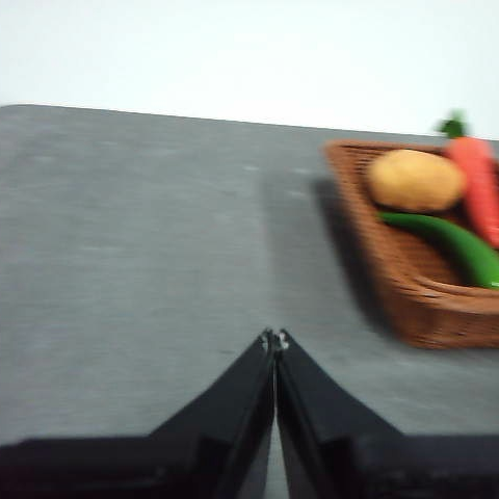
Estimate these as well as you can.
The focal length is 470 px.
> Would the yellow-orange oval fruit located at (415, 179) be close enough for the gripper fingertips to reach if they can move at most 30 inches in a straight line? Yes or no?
Yes.
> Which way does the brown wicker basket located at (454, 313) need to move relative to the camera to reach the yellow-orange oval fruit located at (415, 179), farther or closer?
Farther.
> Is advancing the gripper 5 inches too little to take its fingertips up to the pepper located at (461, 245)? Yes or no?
Yes.
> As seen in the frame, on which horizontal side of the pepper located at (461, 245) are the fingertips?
Left.
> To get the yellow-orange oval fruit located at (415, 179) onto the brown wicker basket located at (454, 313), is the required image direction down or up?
Down.
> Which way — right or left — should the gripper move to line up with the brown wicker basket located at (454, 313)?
Right.
